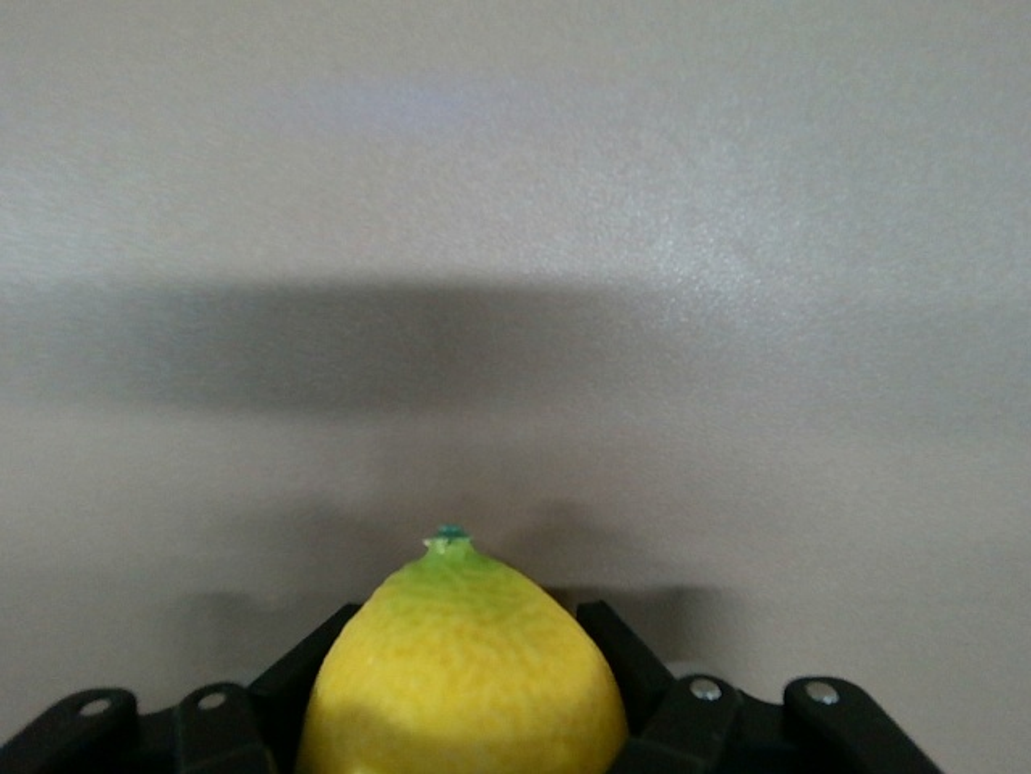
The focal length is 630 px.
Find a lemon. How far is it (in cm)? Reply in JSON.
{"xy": [459, 673], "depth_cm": 9.9}
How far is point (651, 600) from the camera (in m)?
0.146
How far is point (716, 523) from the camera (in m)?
0.142
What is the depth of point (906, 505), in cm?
14.1
